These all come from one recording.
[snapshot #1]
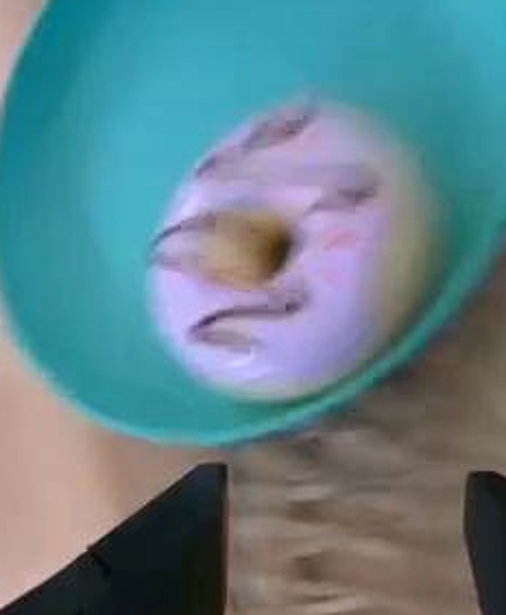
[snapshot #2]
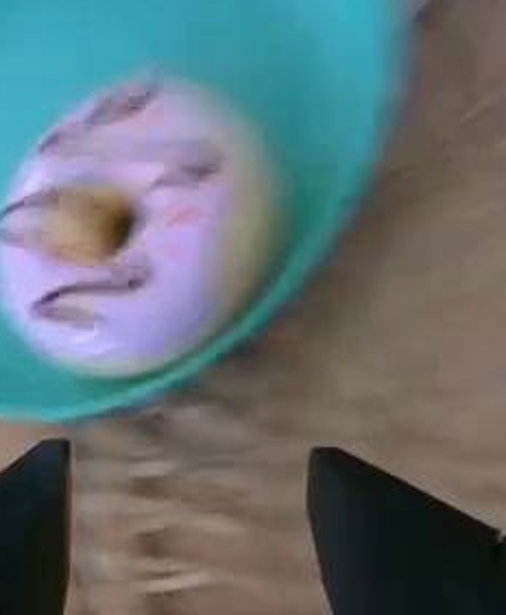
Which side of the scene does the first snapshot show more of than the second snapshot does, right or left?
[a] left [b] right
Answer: a
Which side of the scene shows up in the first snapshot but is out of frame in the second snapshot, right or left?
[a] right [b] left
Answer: b
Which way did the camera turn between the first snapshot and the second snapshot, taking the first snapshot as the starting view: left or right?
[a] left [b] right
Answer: b
